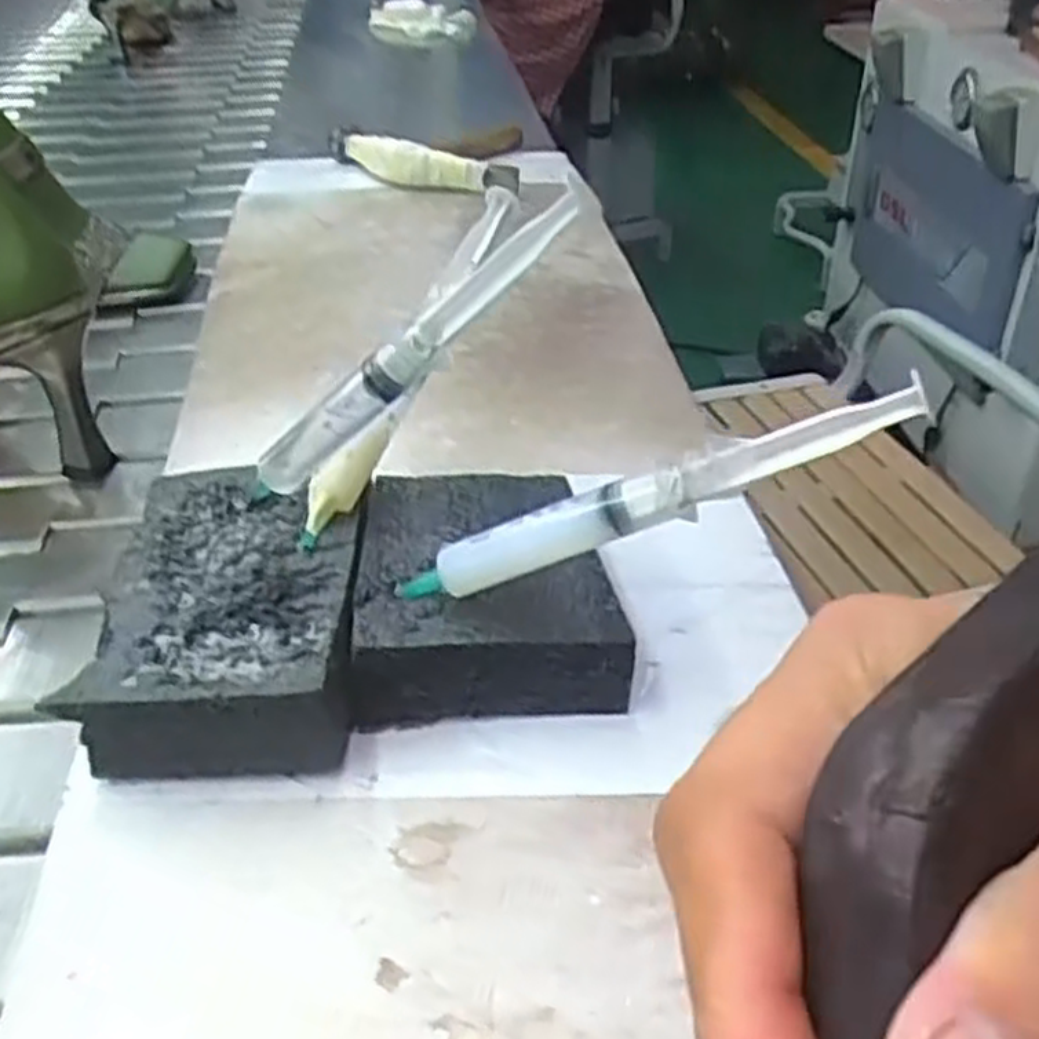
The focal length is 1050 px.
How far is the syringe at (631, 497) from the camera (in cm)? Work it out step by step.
Opposite edges: (396, 594), (926, 396)
Physical size parallel to the image plane ≈ 16.4 cm
Size in the image = √((926 - 396)² + (594 - 396)²) = 566 px
Distance from the camera = focal length · physical size / size in the image = 1050 · 16.4 / 566 = 30.4 cm
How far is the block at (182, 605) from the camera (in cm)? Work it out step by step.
Opposite edges: (38, 703), (350, 703)
Physical size parallel to the image plane ≈ 10.6 cm
Size in the image = 350 - 38 = 312 px
Distance from the camera = focal length · physical size / size in the image = 1050 · 10.6 / 312 = 35.7 cm
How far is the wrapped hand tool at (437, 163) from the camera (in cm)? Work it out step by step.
Opposite edges: (332, 149), (518, 186)
Physical size parallel to the image plane ≈ 14.0 cm
Size in the image = √((518 - 332)² + (186 - 149)²) = 190 px
Distance from the camera = focal length · physical size / size in the image = 1050 · 14.0 / 190 = 77.4 cm
